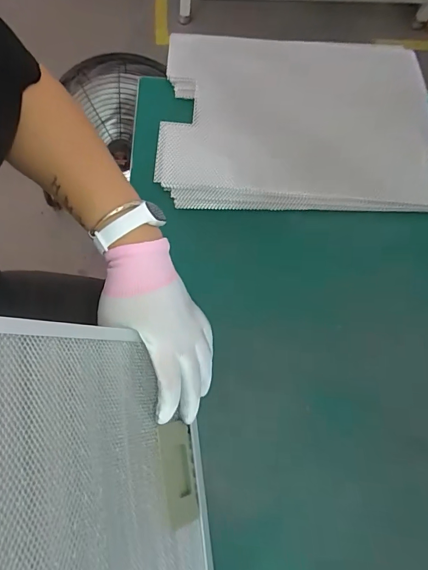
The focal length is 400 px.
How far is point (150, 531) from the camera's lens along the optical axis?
1.060 ft

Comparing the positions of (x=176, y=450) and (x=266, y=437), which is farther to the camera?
(x=266, y=437)

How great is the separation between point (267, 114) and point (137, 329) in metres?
0.317

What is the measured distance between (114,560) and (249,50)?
0.585m

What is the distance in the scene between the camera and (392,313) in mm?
464

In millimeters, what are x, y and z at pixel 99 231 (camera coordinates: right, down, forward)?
(-105, -48, 346)

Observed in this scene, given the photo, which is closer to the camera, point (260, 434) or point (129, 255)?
point (129, 255)

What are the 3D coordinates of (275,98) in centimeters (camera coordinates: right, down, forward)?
(7.5, -23.5, 50.2)

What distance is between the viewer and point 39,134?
0.327 m

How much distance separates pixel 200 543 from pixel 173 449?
84 mm

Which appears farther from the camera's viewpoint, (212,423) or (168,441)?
(212,423)

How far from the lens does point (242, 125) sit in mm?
492

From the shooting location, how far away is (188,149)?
18.86 inches

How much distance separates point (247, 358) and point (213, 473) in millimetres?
123

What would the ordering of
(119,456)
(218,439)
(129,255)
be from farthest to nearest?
(218,439) > (129,255) > (119,456)

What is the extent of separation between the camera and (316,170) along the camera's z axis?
487mm

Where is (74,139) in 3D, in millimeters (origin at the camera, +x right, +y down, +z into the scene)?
(-127, -132, 341)

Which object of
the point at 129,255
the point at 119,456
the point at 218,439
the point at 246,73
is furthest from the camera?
the point at 246,73

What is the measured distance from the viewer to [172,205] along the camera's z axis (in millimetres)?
472

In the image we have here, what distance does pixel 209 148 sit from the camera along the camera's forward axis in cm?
48.2

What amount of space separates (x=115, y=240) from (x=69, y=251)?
0.975m

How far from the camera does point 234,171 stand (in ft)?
1.568

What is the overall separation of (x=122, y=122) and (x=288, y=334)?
0.752m
